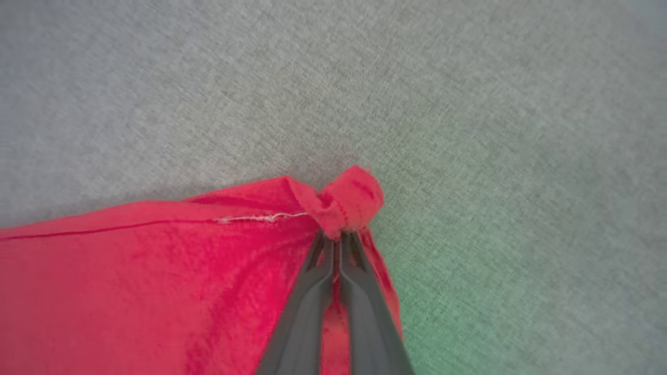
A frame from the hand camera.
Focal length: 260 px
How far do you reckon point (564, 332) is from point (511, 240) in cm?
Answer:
Roughly 4.8 centimetres.
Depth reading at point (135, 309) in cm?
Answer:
Roughly 11.4 centimetres from the viewpoint.
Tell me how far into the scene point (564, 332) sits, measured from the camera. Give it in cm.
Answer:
11.1 centimetres, roughly.
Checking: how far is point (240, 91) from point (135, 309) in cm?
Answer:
Approximately 11.2 centimetres.
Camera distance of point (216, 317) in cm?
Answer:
About 11.3 centimetres from the camera.
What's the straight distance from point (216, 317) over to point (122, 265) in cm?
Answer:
I'd say 5.0 centimetres.
